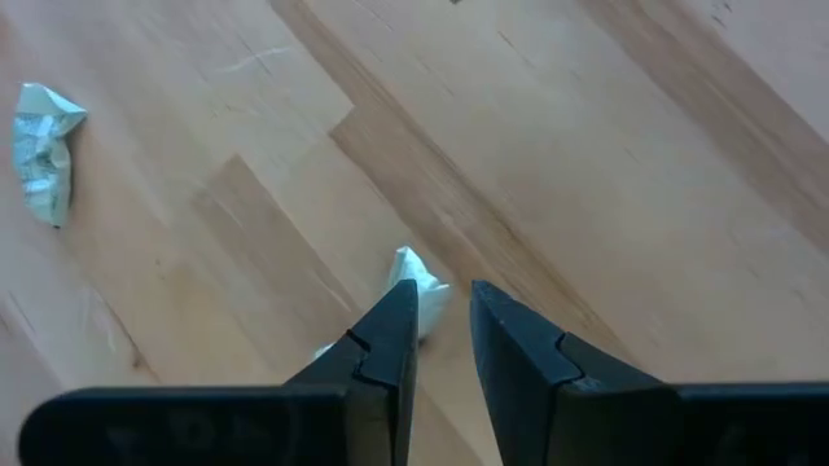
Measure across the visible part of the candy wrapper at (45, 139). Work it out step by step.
Physical size ≈ 4.7 cm
Edges: (32, 209), (54, 92)
Size in pixels = sqrt((54 - 32)^2 + (209 - 92)^2) = 119 px
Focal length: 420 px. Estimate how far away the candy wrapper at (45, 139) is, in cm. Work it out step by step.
Depth = focal length * physical size / size in pixels = 420 * 4.7 / 119 = 16.6 cm
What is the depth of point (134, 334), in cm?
16.8
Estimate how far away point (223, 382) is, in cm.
15.8
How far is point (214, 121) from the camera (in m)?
0.151
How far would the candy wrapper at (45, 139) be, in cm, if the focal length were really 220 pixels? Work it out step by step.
Depth = focal length * physical size / size in pixels = 220 * 4.7 / 119 = 8.7 cm
